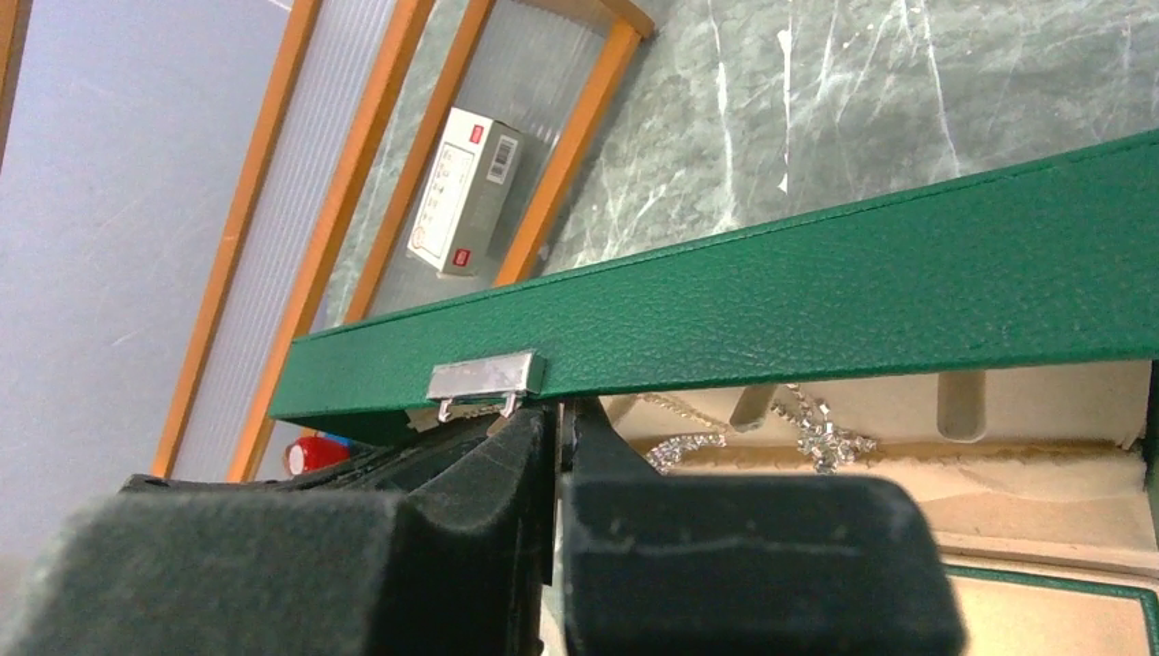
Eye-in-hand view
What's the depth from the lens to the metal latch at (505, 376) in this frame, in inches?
The depth is 5.4 in.

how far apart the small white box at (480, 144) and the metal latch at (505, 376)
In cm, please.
30.7 cm or so.

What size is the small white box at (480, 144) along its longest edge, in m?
0.111 m.

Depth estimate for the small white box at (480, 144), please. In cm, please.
It's 40.7 cm away.

